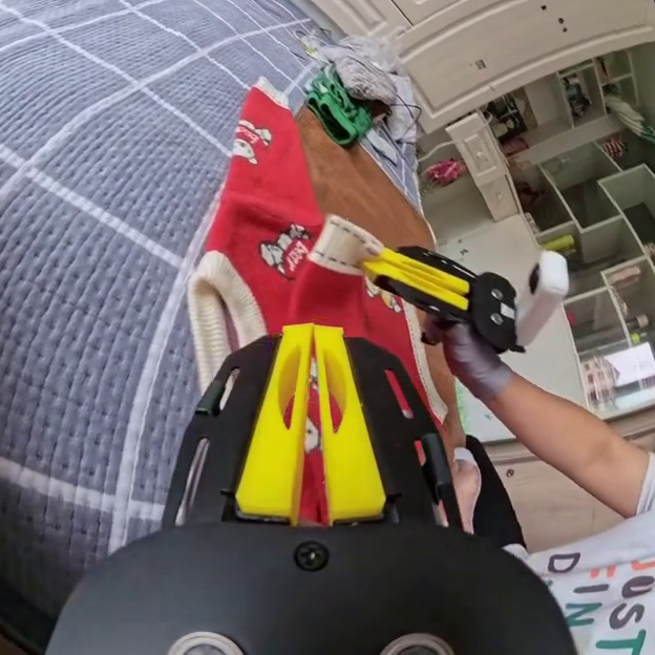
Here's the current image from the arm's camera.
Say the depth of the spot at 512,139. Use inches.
112.5 in
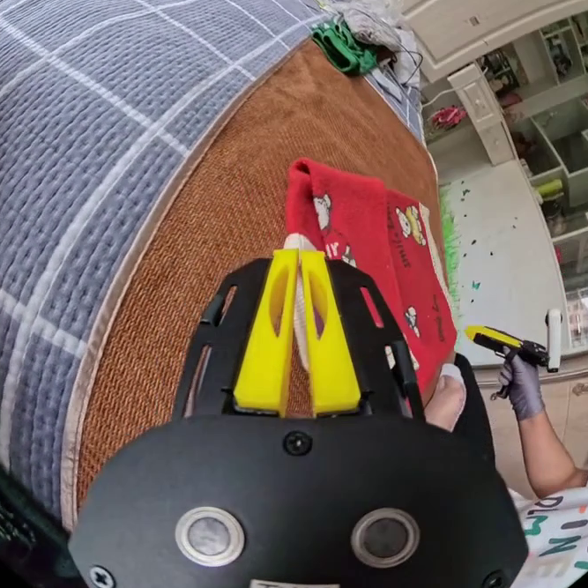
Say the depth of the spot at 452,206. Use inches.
100.6 in
